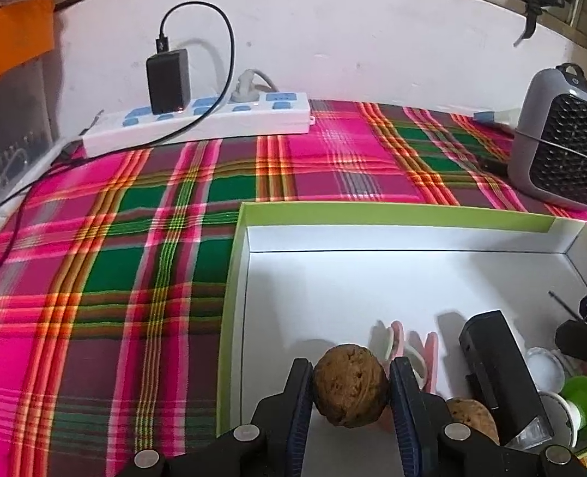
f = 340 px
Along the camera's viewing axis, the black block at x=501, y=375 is eleven centimetres out.
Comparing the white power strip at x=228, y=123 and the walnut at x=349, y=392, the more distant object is the white power strip.
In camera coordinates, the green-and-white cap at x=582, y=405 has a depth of nine centimetres.
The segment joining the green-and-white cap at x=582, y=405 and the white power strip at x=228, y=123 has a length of thirty-six centimetres.
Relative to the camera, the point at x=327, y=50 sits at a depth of forty centimetres.
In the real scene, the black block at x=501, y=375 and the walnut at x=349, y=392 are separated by seven centimetres, point to point.
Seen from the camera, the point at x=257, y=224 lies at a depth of eighteen centimetres.
